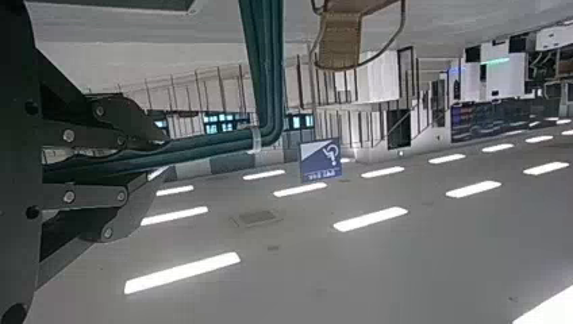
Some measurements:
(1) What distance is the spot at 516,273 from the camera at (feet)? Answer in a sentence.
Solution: Along the camera's viewing axis, the spot at 516,273 is 8.9ft out.
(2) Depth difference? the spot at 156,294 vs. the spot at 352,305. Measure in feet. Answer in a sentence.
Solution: The offset in depth of the spot at 156,294 relative to the spot at 352,305 is 1.6ft.
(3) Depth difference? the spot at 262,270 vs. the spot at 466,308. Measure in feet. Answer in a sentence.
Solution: Measured from the camera, the spot at 262,270 sits behind the spot at 466,308 by 3.1ft.
